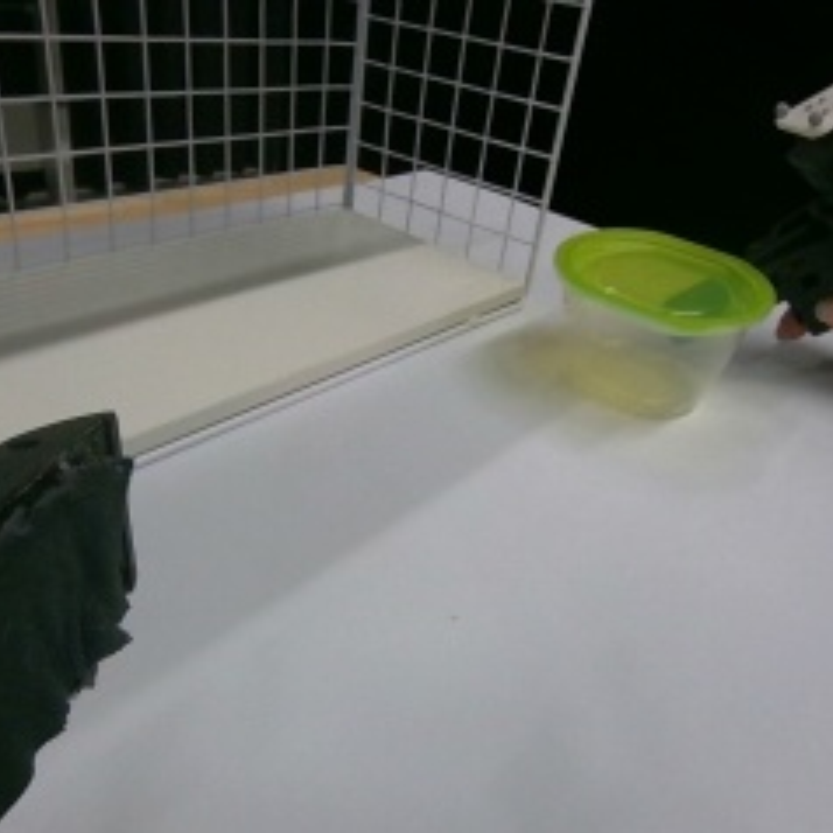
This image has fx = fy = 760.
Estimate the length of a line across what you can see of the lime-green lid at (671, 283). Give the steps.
True span ≈ 10.4 cm
Edges: (562, 247), (765, 314)
Span in the image = √((765 - 562)² + (314 - 247)²) = 214 px
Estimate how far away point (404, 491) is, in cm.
29.5
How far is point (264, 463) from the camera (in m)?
0.297
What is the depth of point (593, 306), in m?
0.362
